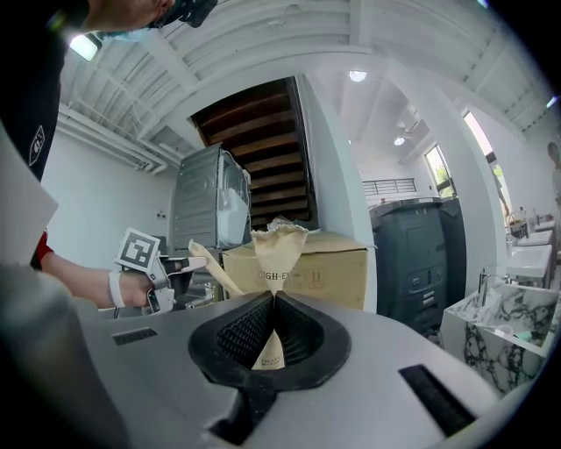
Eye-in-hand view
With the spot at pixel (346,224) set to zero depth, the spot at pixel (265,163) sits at 1.08 metres.
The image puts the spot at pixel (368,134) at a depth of 2.07 metres.
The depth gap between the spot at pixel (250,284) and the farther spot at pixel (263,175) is 1.53 metres.
